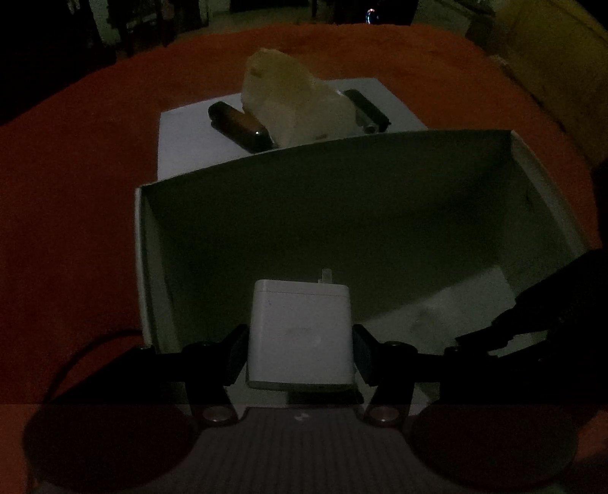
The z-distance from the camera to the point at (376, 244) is 29 centimetres.
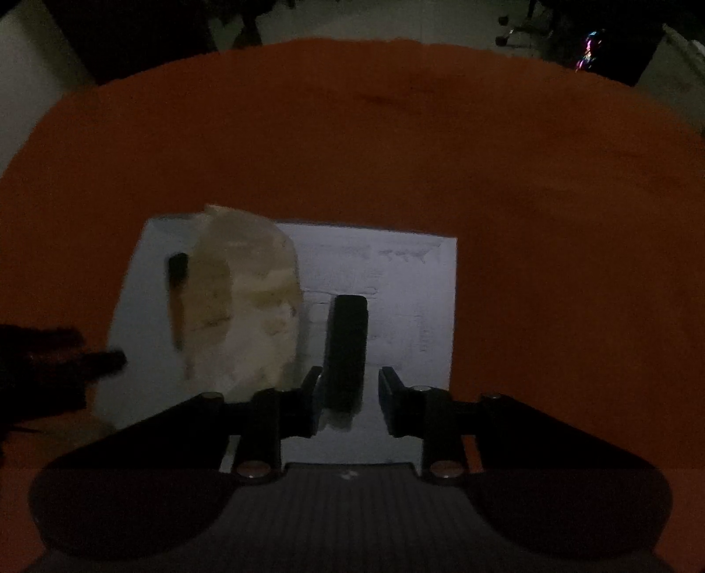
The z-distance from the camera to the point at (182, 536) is 4 centimetres.
